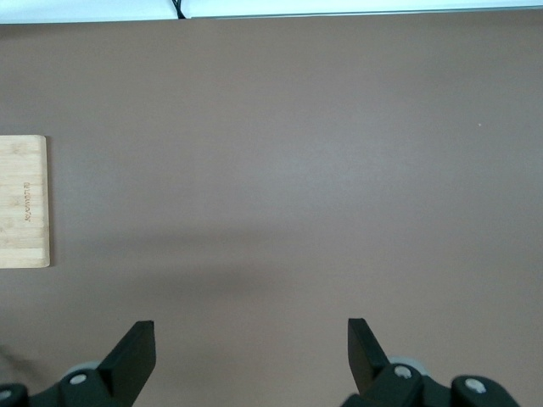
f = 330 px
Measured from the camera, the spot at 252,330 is 604mm away.
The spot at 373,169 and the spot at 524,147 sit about 276mm from each other.
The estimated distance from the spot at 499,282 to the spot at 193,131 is 624mm.
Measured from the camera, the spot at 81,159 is 595mm away.
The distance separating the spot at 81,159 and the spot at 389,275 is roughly 600mm.
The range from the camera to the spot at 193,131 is 592mm.
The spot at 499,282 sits 596mm from the camera.
